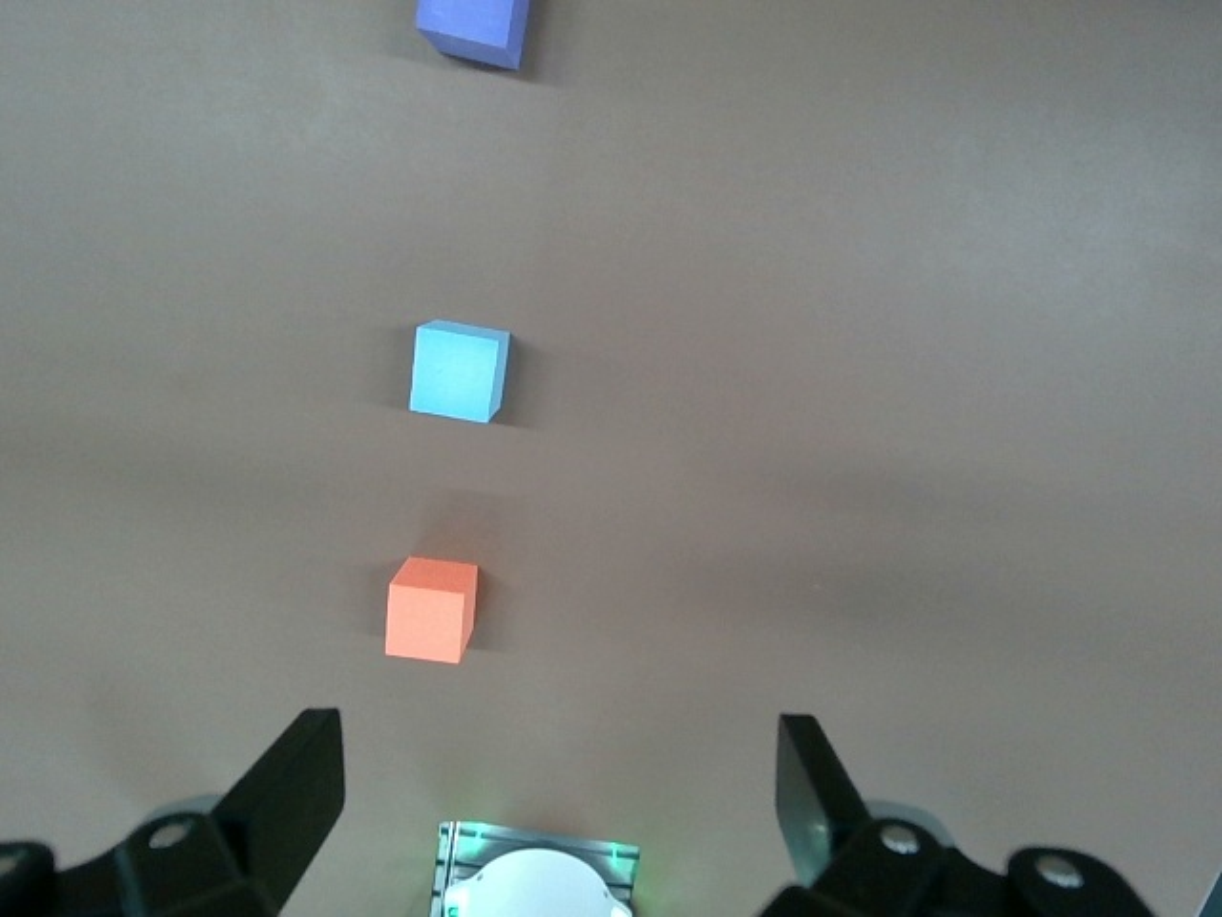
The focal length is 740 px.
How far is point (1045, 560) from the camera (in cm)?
63.9
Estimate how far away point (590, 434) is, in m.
0.61
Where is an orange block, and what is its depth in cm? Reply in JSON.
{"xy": [430, 606], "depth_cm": 58.2}
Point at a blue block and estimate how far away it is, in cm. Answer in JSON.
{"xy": [461, 362], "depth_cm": 53.3}
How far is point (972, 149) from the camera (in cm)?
54.8
